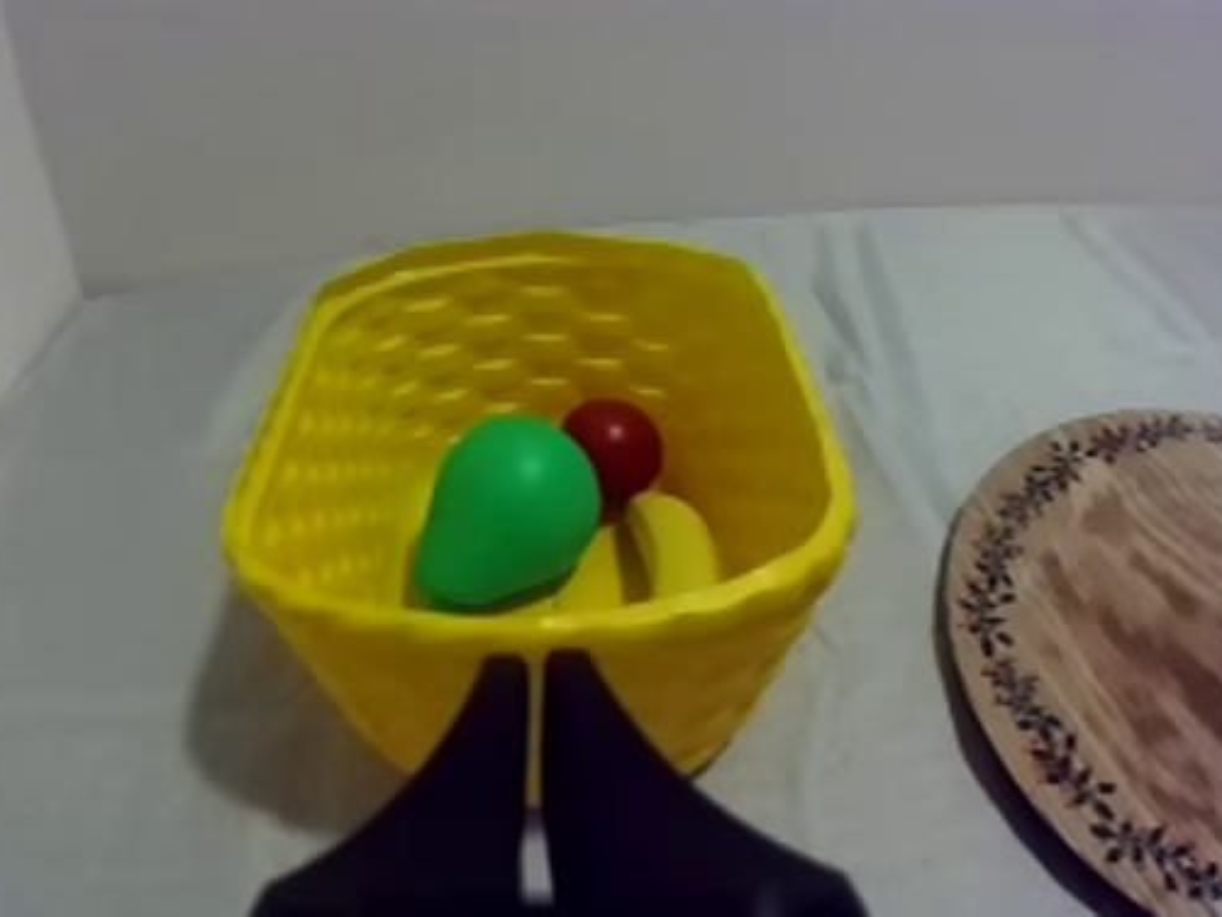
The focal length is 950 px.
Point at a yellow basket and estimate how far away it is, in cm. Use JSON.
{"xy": [532, 323], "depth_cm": 43.4}
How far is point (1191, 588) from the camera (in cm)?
31.8
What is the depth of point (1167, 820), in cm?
24.3
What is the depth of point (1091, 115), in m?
0.589
